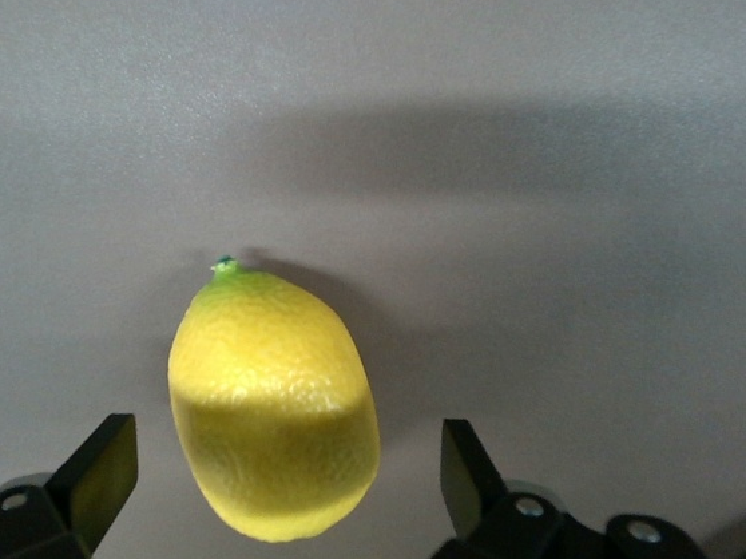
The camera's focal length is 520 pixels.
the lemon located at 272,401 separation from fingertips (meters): 0.029
